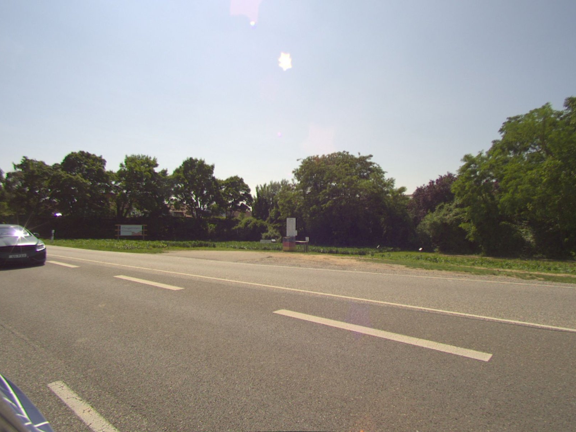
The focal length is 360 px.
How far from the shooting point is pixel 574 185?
30162 millimetres

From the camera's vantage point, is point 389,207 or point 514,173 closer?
point 514,173

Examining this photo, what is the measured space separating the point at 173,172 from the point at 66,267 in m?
58.5

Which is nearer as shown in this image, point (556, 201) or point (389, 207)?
point (556, 201)

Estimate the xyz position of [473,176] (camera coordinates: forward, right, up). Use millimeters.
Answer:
(43592, 22921, 4763)

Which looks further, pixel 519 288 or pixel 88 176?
pixel 88 176

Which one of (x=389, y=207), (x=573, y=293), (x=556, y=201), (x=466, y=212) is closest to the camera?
(x=573, y=293)

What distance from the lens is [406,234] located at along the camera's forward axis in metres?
48.6

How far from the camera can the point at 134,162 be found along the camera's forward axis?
192 ft

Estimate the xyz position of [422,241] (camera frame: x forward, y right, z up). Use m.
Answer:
(46.19, 17.52, -3.17)

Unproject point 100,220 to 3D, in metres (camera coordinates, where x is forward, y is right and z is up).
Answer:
(59.20, -30.42, -0.72)

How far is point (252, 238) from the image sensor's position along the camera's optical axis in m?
65.6

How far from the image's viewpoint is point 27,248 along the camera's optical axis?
13612 mm

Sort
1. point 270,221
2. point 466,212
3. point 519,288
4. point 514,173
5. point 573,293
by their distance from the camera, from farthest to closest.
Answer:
point 270,221 > point 466,212 > point 514,173 > point 519,288 > point 573,293

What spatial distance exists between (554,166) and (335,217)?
86.6 ft

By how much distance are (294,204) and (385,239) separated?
14176mm

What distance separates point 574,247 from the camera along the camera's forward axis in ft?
114

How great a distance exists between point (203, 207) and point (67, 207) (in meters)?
21.2

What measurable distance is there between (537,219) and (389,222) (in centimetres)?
1942

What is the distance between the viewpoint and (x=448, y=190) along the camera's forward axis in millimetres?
46871

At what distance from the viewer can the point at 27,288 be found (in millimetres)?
8277

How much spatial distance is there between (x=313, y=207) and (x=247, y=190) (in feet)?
80.0

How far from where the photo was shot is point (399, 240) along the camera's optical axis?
4864cm
